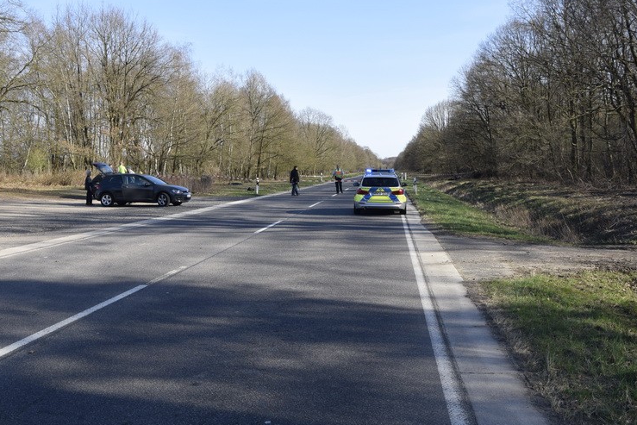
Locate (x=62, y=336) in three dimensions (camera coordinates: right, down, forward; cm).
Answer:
(-267, 129, 659)

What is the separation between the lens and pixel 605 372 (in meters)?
5.27

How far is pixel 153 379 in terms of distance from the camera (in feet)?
17.3

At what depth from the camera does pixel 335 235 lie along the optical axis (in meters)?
16.6

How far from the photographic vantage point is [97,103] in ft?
170

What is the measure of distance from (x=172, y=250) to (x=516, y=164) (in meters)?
45.0

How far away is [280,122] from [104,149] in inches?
901

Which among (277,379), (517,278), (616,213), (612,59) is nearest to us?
(277,379)

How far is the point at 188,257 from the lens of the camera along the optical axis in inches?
492

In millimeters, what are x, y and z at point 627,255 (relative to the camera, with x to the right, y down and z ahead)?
(6302, 877, 12693)

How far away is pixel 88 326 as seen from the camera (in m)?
7.02

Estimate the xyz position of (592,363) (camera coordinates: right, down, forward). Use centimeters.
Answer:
(242, 133, 552)

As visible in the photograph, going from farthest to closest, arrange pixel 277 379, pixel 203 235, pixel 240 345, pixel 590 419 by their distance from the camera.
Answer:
pixel 203 235, pixel 240 345, pixel 277 379, pixel 590 419

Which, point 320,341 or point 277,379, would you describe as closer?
point 277,379

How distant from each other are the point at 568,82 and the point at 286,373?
3019 cm

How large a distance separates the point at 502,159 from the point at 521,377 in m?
53.1

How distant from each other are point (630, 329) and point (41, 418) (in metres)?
5.78

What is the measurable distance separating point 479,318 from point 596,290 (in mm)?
2520

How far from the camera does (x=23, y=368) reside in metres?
5.57

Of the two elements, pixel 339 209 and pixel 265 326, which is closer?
pixel 265 326

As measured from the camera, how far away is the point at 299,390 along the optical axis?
5074 mm

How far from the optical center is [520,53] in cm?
4827
